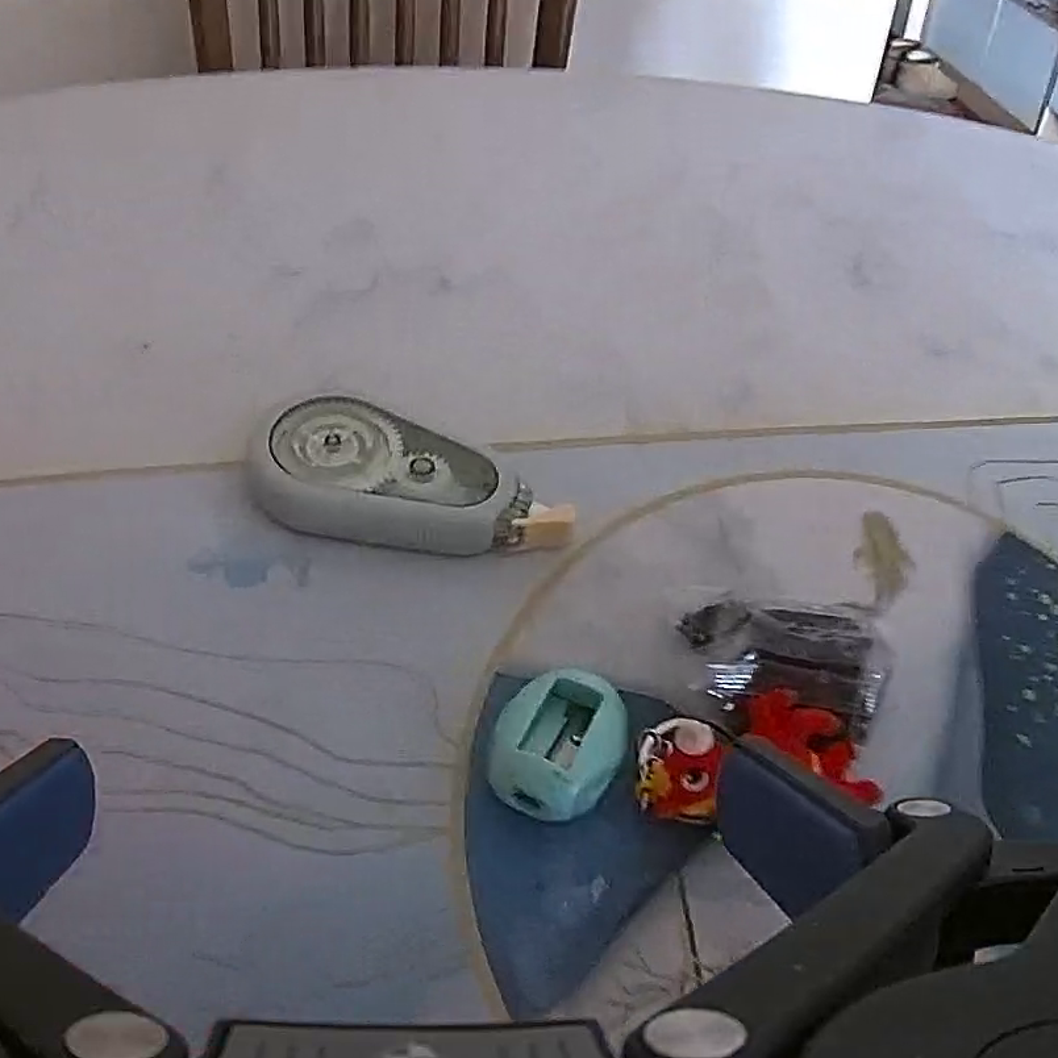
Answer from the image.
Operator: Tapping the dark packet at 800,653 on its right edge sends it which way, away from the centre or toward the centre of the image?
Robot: toward the centre
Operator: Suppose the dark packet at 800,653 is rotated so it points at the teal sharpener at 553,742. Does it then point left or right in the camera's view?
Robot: left
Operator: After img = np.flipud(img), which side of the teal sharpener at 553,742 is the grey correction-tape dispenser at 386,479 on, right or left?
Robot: left
